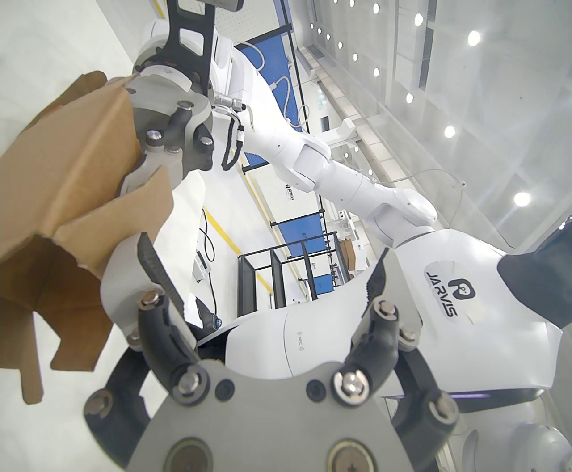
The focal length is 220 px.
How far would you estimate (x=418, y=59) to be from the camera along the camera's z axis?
3399 millimetres

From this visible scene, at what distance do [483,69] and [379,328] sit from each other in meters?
4.265

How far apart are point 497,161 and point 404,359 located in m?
4.207

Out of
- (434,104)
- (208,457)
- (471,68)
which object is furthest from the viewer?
(434,104)

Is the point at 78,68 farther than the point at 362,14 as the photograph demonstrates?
No

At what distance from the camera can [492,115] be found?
2589 millimetres

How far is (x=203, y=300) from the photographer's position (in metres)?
1.580

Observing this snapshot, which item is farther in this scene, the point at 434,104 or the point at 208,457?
the point at 434,104

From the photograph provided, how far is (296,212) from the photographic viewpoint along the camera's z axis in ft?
13.244

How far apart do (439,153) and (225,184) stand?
382.3 centimetres

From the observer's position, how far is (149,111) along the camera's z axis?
12.6 centimetres

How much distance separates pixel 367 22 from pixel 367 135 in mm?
2211

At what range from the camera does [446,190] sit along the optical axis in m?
3.732

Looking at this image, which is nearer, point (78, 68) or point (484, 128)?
point (78, 68)

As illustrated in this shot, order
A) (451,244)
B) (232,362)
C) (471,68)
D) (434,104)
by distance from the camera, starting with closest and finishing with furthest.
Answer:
(451,244) < (232,362) < (471,68) < (434,104)

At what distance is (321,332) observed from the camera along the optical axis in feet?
1.442

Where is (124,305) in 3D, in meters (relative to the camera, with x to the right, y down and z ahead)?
(-0.056, 0.025, 0.078)

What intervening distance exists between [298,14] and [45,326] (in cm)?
720.3

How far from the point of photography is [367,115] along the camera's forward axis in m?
5.182

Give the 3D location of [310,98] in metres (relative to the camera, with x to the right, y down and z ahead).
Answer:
(0.956, -3.643, 5.399)

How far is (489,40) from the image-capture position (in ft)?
7.391

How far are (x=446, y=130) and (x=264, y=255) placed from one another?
3659 millimetres

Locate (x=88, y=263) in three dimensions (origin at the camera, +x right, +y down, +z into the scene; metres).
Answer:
(-0.069, 0.009, 0.077)
